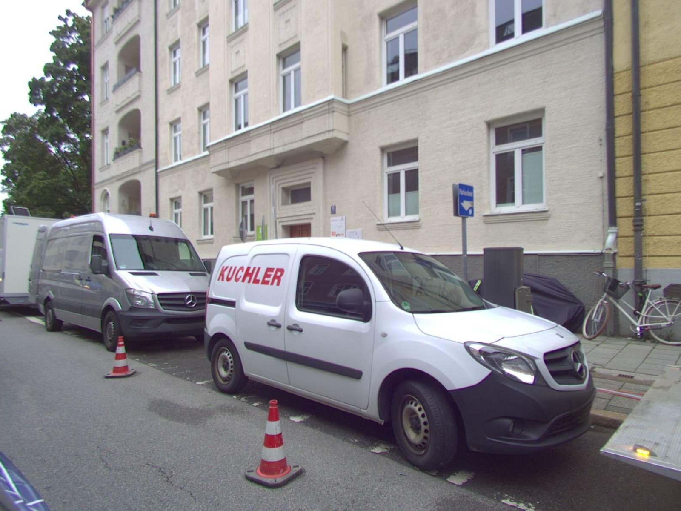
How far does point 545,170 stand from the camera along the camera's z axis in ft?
28.5

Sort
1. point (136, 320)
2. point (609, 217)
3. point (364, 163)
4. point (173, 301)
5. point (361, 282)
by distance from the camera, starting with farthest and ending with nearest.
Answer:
point (364, 163) → point (609, 217) → point (173, 301) → point (136, 320) → point (361, 282)

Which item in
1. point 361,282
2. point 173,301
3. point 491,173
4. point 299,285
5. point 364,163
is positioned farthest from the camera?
point 364,163

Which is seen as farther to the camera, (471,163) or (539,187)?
(471,163)

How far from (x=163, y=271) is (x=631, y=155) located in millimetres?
8629

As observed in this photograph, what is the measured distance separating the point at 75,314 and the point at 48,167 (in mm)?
39387

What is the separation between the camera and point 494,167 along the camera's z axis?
9457mm

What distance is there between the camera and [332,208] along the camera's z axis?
1265 cm

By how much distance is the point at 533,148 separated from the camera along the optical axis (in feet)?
29.4

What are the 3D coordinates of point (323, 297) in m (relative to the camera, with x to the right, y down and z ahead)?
(-0.18, 0.42, 4.36)

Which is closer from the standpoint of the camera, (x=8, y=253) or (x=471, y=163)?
(x=471, y=163)

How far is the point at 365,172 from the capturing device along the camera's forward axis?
38.6 ft

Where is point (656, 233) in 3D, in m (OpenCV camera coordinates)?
(5.38, -0.36, 7.29)

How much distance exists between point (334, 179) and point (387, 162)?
5.95ft

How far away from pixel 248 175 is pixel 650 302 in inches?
496

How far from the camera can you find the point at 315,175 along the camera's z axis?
13.1 meters

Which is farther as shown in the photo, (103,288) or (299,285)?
(103,288)

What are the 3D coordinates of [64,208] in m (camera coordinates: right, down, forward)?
(-25.25, -4.20, 38.61)

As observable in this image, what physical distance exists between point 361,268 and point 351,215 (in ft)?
28.3

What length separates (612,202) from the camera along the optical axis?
765cm

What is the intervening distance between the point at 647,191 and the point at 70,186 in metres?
49.2

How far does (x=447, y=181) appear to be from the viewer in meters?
10.0

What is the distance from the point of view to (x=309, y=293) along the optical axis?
168 inches
